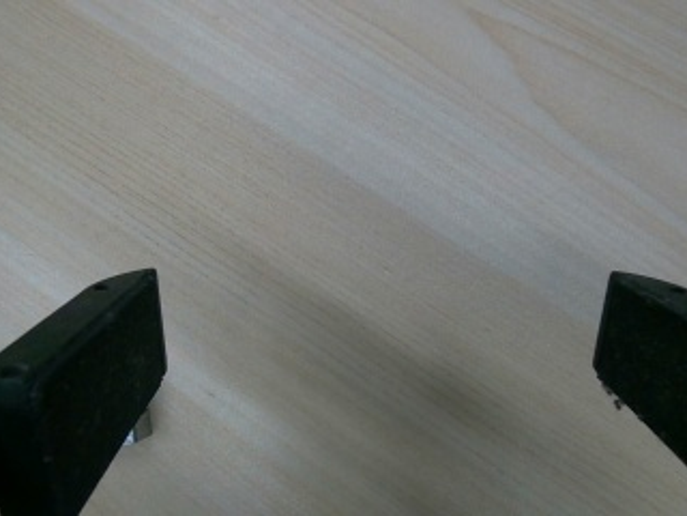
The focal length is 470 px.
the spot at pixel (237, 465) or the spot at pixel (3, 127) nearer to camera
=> Weighing the spot at pixel (237, 465) against the spot at pixel (3, 127) for camera distance, the nearer is the spot at pixel (237, 465).
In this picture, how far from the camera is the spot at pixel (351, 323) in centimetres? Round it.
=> The distance from the camera to the spot at pixel (351, 323) is 14 centimeters.
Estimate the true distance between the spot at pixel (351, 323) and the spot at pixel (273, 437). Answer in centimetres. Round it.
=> The spot at pixel (351, 323) and the spot at pixel (273, 437) are 4 centimeters apart.
